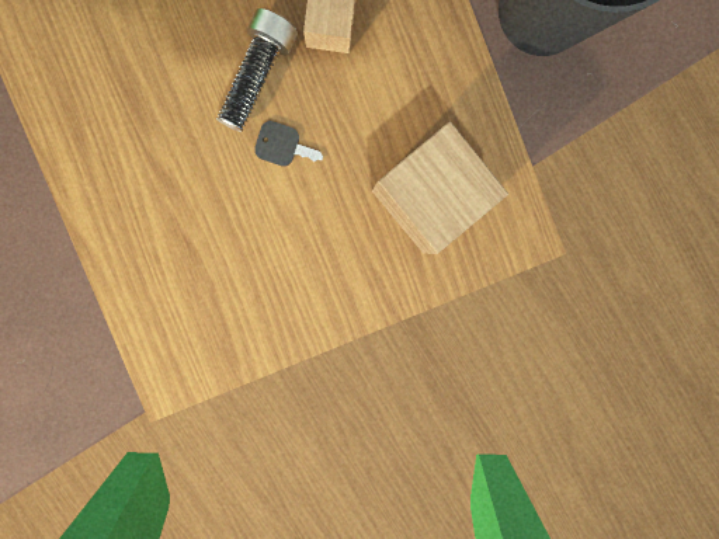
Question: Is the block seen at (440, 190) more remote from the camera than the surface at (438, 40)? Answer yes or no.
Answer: No.

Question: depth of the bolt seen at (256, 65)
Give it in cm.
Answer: 35.2 cm.

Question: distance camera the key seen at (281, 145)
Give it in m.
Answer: 0.375 m.

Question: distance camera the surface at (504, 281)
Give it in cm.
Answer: 102.4 cm.

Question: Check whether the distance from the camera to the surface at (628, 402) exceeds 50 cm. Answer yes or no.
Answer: Yes.

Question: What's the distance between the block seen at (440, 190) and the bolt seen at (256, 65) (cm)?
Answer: 14.7 cm.

